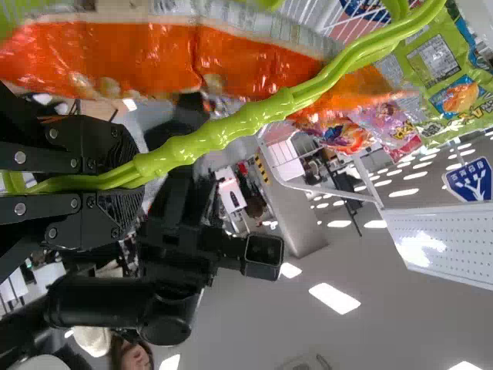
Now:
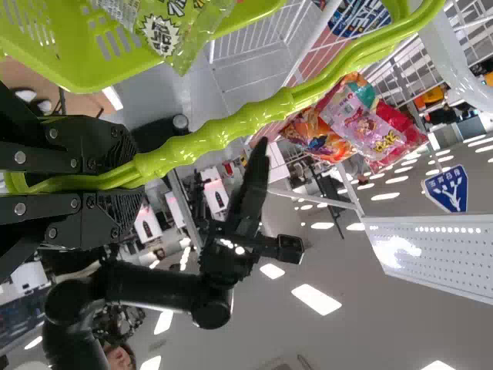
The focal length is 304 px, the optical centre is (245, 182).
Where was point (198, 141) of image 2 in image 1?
moved
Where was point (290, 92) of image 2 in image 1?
moved
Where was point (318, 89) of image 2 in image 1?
moved
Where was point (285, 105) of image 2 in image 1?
moved
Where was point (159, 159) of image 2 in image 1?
moved
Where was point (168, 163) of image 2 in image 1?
moved
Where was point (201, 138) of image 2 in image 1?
moved
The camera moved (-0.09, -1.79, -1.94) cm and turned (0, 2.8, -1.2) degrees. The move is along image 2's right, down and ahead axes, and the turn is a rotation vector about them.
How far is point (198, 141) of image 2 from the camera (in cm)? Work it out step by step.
Same point in image 1: it moved, so can't triangulate
Estimated depth ≈ 16.7 cm
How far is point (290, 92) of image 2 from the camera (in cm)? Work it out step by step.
Same point in image 1: it moved, so can't triangulate
Estimated depth ≈ 16.9 cm
